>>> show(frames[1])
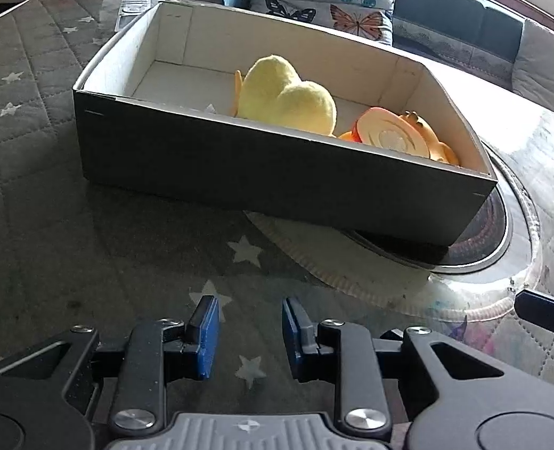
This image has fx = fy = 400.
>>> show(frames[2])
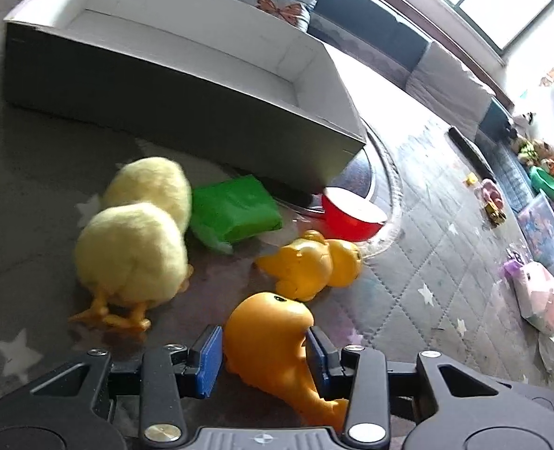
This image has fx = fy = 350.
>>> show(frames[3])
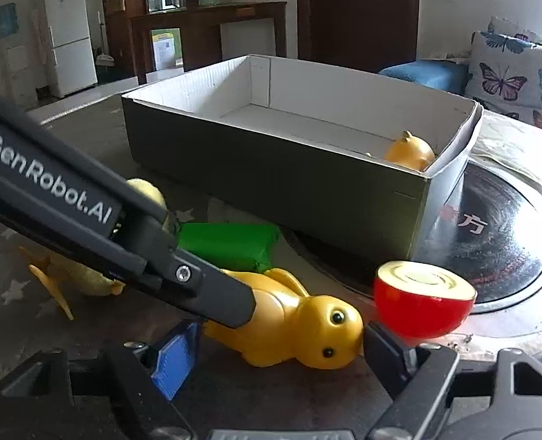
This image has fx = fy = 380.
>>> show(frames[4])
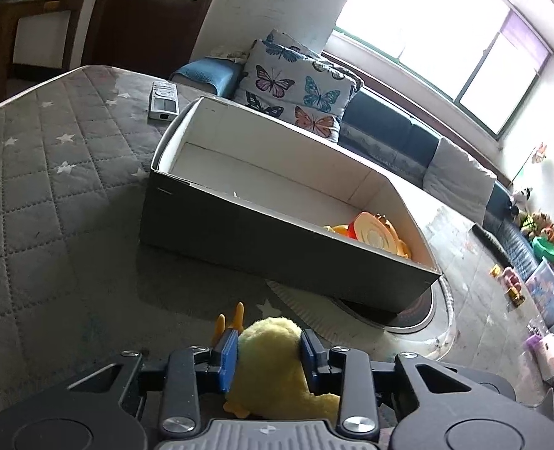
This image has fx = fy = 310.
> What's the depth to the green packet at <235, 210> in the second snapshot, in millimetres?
Roughly 211 mm from the viewpoint.
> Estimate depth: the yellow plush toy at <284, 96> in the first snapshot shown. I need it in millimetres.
Around 252 mm.
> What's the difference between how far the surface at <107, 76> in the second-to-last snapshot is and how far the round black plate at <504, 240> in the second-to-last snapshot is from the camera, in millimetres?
By about 3592 mm.
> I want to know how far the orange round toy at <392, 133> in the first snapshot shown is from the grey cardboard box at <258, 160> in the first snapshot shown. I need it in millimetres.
Looks like 100 mm.
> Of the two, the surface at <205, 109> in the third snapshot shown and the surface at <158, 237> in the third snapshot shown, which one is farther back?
the surface at <205, 109> in the third snapshot shown
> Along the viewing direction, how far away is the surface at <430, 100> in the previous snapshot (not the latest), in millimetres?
Around 327 mm.
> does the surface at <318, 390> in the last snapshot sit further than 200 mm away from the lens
nope
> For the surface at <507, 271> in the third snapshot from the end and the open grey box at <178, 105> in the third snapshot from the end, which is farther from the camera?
The surface at <507, 271> in the third snapshot from the end.
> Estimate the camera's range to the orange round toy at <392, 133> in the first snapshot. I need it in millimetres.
Estimated at 261 mm.
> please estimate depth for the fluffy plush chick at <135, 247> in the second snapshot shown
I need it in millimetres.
I'd say 130 mm.
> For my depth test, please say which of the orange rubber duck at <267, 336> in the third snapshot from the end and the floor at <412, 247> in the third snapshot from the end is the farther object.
Probably the floor.
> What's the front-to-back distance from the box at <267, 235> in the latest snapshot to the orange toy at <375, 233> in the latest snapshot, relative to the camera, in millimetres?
Estimated 60 mm.
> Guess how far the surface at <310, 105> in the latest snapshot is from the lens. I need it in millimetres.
The camera is 1598 mm from the surface at <310, 105> in the latest snapshot.
